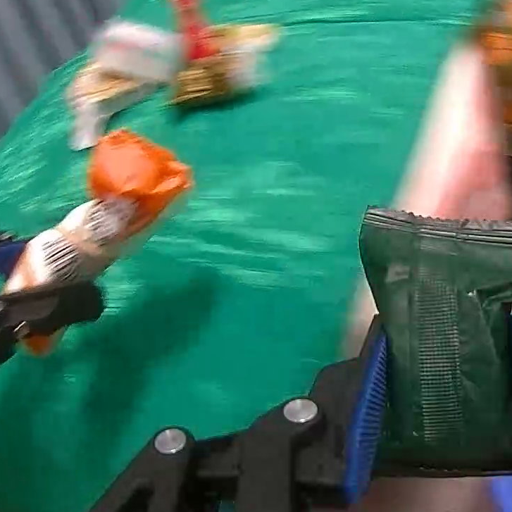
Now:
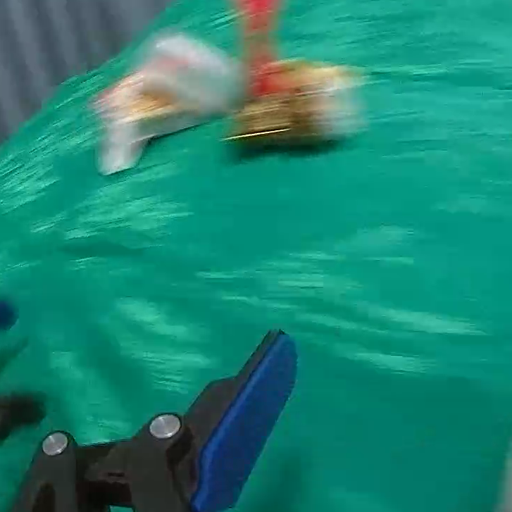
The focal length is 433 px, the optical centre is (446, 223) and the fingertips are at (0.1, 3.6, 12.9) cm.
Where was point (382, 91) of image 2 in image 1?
[308, 38]
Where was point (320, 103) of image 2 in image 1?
[237, 61]
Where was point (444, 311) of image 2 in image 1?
[304, 232]
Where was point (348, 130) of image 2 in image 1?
[264, 81]
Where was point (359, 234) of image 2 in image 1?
[252, 172]
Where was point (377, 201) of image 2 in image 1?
[274, 142]
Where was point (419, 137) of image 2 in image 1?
[329, 78]
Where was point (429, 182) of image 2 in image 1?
[323, 119]
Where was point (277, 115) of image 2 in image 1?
[201, 78]
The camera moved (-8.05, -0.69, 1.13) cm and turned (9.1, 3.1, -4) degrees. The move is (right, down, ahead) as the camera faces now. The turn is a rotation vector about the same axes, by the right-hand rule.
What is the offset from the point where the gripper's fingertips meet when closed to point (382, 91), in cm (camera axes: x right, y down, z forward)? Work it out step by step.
In image 1: (308, 38)
Lens distortion: too large to triangulate
Estimated depth ≈ 34.4 cm
Right of the camera ≈ -5.3 cm
Down from the camera ≈ -10.9 cm
Offset = (right, down, depth) - fingertips = (-5.3, -10.9, 34.4) - (0.1, 3.6, 12.9) = (-5.4, -14.5, 21.5) cm
Would closing now pinch that exact spot? no
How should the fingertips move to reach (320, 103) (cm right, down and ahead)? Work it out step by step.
In image 1: (237, 61)
Lens distortion: too large to triangulate
Estimated depth ≈ 27.4 cm
Right of the camera ≈ -8.4 cm
Down from the camera ≈ -8.0 cm
Offset = (right, down, depth) - fingertips = (-8.4, -8.0, 27.4) - (0.1, 3.6, 12.9) = (-8.5, -11.6, 14.5) cm
Would closing now pinch that exact spot? no
